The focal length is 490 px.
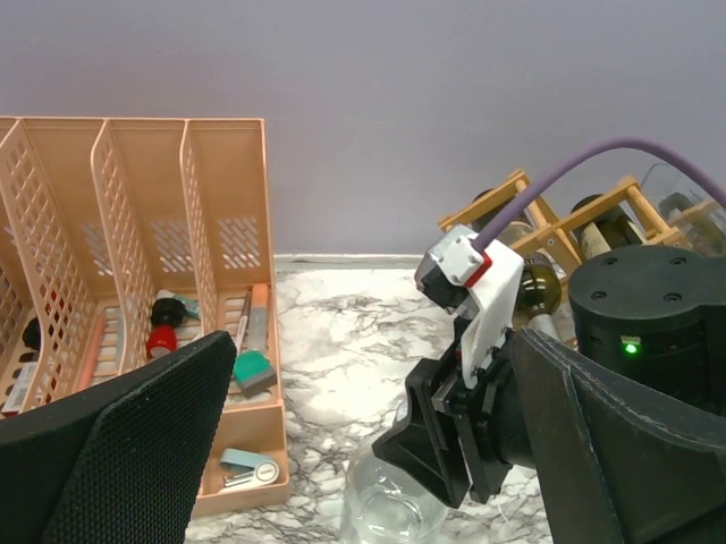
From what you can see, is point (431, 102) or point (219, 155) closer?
point (219, 155)

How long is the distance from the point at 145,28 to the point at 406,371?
51.8cm

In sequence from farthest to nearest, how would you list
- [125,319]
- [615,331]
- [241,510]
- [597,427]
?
1. [125,319]
2. [241,510]
3. [615,331]
4. [597,427]

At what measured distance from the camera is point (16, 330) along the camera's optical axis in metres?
0.631

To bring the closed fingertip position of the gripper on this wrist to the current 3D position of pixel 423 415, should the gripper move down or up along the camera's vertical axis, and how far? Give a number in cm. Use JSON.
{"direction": "down", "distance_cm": 6.0}

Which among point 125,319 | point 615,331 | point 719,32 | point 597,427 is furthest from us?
point 719,32

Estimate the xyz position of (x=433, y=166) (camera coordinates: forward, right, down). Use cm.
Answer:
(73.0, 10.7, -15.8)

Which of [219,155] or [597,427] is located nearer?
[597,427]

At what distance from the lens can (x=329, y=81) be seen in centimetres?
63.3

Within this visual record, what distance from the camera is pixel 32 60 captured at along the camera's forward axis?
1.950 ft

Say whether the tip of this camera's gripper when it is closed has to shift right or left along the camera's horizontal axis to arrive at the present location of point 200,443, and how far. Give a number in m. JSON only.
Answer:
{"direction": "left", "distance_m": 0.044}

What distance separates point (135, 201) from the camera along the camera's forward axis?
60.3 centimetres

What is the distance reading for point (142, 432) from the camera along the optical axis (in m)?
0.097

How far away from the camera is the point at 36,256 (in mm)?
536

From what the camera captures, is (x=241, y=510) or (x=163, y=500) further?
(x=241, y=510)

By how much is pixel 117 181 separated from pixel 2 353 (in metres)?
0.251

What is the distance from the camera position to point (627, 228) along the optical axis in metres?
0.610

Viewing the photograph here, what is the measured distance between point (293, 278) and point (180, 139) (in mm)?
281

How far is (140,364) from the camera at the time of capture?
592 mm

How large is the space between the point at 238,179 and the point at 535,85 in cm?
41.2

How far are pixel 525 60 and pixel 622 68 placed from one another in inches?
5.52

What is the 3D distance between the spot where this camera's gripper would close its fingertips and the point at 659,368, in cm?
11.9

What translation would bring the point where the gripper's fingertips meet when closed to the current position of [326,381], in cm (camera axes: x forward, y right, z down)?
(48.6, -5.0, 12.0)

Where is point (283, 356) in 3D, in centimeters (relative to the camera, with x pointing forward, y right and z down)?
(66.1, -10.5, 11.2)

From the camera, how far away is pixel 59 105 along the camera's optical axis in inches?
24.89

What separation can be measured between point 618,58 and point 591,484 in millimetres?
699

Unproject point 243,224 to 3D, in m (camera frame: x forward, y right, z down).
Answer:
(0.656, -0.155, -0.061)
